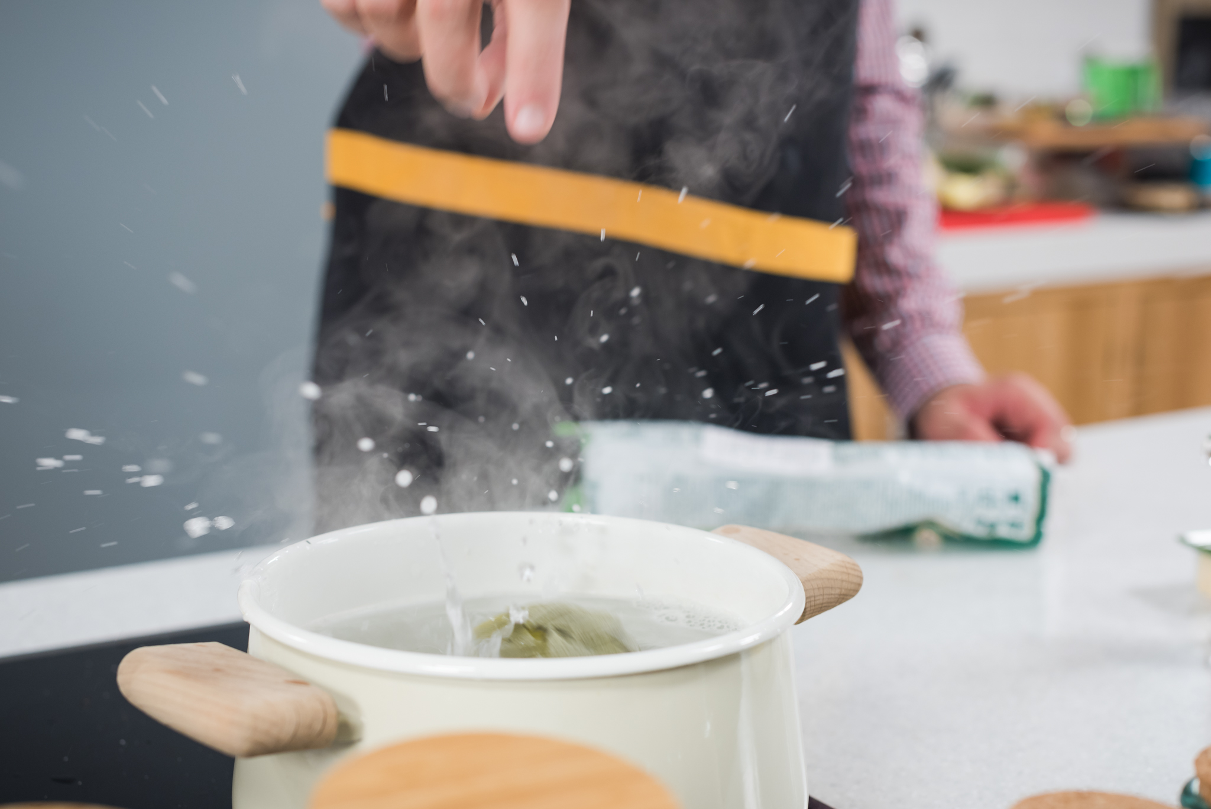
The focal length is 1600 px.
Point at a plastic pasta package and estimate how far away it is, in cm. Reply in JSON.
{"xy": [813, 483], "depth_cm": 88.4}
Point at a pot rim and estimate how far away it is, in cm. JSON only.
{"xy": [520, 667], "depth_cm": 53.8}
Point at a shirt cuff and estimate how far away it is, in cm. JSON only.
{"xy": [928, 371], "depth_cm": 124.5}
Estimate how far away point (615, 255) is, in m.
1.103
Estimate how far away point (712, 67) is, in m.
1.088
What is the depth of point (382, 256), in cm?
110.0
